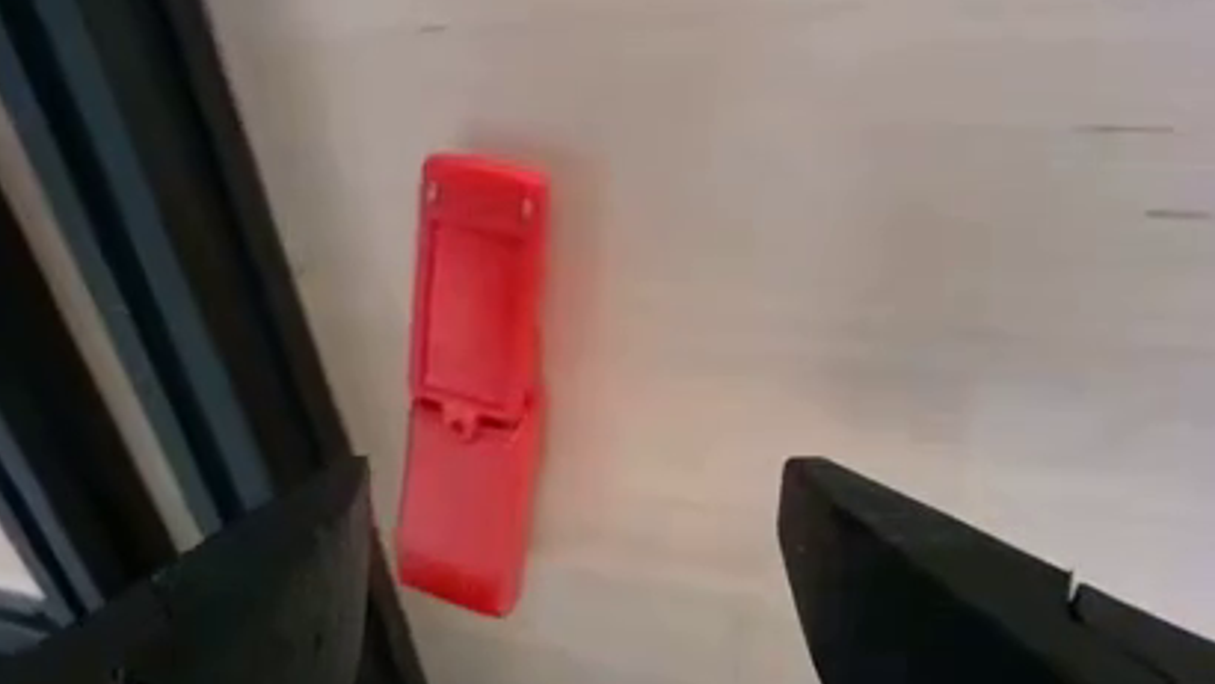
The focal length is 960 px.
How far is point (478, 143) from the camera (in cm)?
14.1
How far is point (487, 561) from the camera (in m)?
0.163
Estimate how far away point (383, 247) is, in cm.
16.2
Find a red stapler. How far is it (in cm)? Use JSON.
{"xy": [481, 421], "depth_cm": 15.2}
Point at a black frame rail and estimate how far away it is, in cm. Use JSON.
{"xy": [108, 294], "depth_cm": 16.8}
